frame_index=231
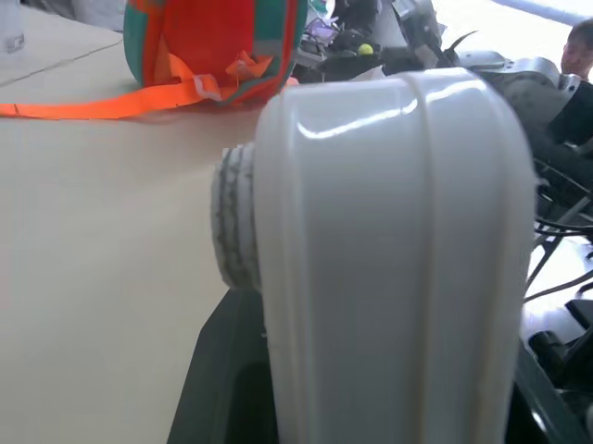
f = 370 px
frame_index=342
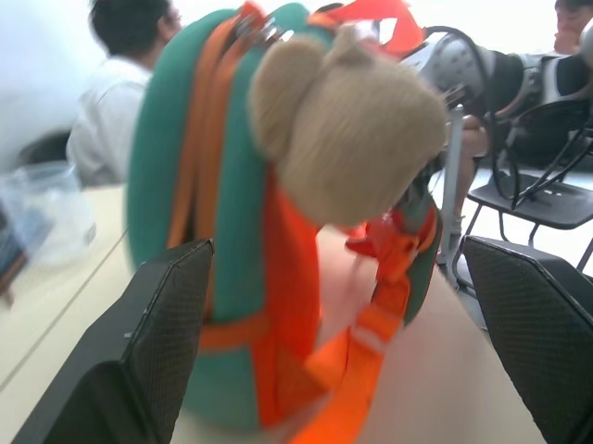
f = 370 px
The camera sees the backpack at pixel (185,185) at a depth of 0.161 metres.
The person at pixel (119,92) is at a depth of 0.825 metres.
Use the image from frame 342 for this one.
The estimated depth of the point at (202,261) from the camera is 0.091 metres.
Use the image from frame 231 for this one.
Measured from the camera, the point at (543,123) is 0.308 metres away.
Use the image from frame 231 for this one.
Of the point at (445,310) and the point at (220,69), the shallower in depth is the point at (445,310).
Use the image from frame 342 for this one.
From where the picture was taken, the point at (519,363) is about 0.076 metres away.
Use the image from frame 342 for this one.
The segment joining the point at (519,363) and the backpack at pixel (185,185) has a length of 0.136 metres.
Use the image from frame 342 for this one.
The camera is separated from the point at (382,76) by 0.135 metres.
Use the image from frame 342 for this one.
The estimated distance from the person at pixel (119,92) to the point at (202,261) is 0.881 metres.
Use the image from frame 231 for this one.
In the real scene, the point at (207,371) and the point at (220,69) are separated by 0.373 metres, point to point.
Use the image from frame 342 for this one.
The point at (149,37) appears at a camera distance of 0.885 metres.
